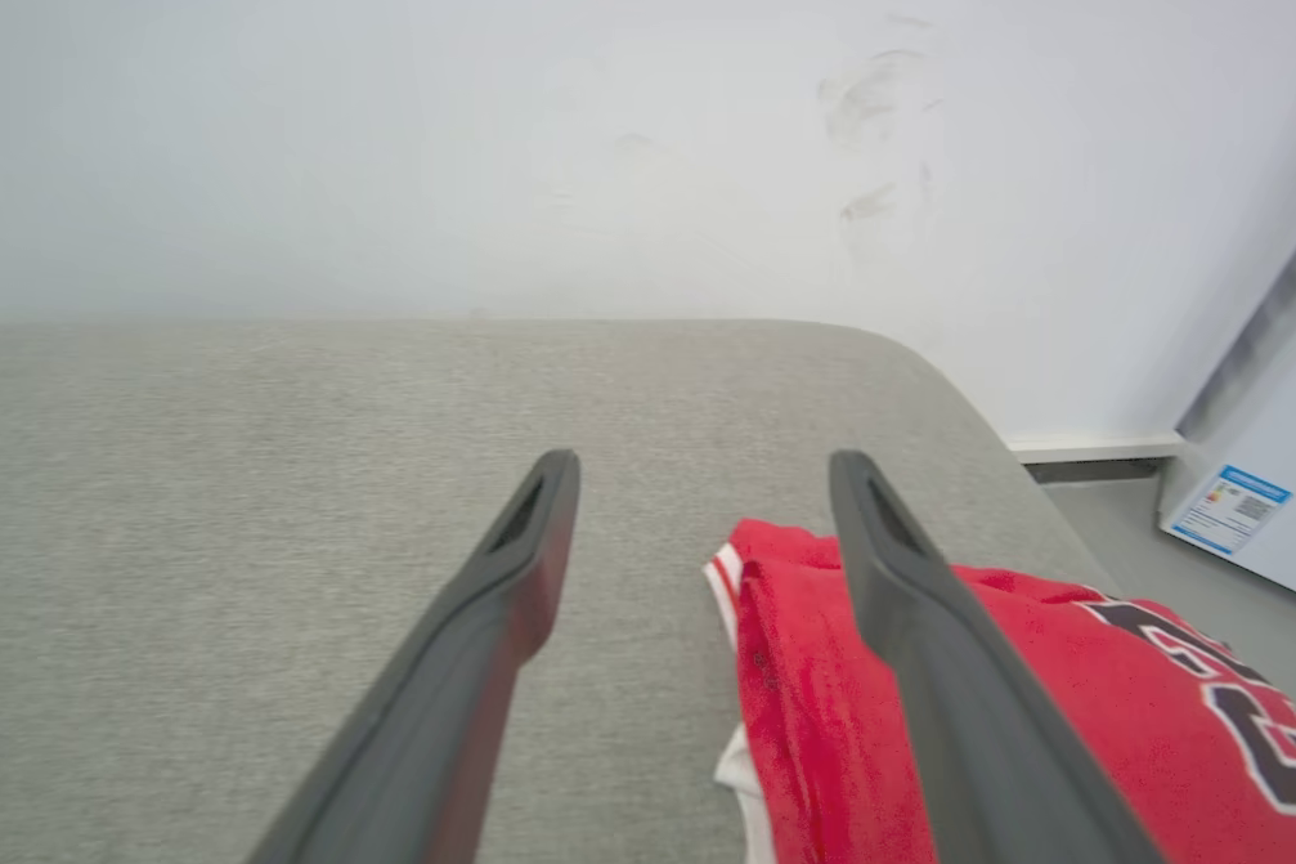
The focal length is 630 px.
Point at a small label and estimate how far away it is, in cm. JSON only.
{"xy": [1232, 509], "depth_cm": 72.5}
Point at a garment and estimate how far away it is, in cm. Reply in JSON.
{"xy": [1095, 695], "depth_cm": 19.1}
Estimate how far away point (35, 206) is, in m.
0.462
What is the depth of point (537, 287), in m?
0.573
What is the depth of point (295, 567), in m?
0.226
